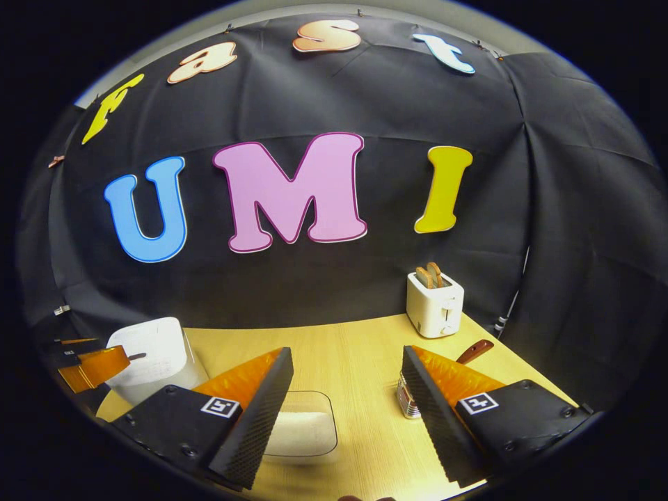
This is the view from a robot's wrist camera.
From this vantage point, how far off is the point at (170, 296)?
It's about 0.564 meters away.
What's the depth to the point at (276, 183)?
It's 0.479 meters away.
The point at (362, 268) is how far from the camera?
That's 0.636 meters.
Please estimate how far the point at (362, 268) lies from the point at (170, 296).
Somewhere around 0.614 meters.
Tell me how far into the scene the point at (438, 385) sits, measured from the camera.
Close to 0.083 meters.
